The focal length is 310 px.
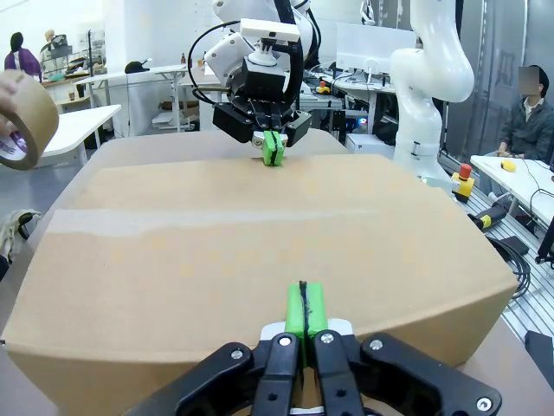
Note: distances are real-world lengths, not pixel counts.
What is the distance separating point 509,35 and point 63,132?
137.81 inches

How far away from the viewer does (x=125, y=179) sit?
0.302 meters

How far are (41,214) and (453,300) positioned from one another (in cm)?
163.6

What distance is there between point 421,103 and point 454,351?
61.5cm

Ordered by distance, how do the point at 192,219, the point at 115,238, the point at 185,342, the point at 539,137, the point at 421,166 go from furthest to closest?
the point at 539,137, the point at 421,166, the point at 192,219, the point at 115,238, the point at 185,342

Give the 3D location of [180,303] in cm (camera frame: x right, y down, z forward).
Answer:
(-5.2, 5.2, 16.5)

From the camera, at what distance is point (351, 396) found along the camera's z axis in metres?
0.070

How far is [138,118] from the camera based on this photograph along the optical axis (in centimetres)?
356.6

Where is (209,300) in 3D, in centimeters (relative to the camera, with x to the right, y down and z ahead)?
(-3.6, 5.0, 16.9)

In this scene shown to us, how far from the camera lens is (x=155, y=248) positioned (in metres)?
0.206

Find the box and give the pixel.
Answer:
[242, 234]

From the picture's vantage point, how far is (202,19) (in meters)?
3.451

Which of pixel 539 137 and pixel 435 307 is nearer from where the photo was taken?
pixel 435 307

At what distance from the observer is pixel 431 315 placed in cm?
15.9

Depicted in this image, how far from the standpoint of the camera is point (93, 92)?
2.990 meters

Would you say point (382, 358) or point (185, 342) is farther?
point (185, 342)

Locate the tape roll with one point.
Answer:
(26,130)

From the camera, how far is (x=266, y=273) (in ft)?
0.620
